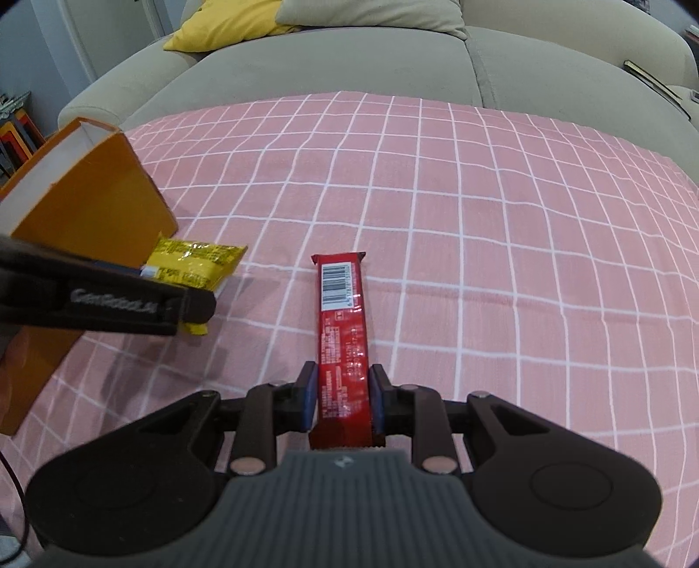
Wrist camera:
- distance camera to point (310, 22) (cm): 56.9
- distance camera to point (363, 376) (cm): 13.5
- distance camera to point (80, 357) (cm): 20.6
- distance camera to point (458, 297) (cm): 20.2
- distance camera to point (330, 172) (cm): 28.0
- distance camera to point (314, 37) (cm): 53.5
- point (317, 240) camera depth (cm): 24.0
